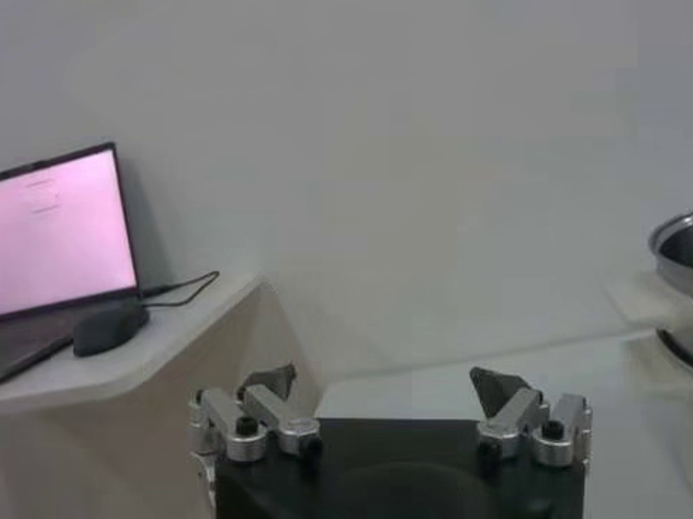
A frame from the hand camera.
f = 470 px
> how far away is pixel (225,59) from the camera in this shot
27.0 inches.
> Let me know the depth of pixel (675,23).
22.1 inches.
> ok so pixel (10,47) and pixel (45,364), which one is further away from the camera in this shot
Pixel (10,47).
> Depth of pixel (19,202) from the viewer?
30.7 inches.
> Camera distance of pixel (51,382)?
18.5 inches.
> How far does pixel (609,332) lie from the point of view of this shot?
25.9 inches.
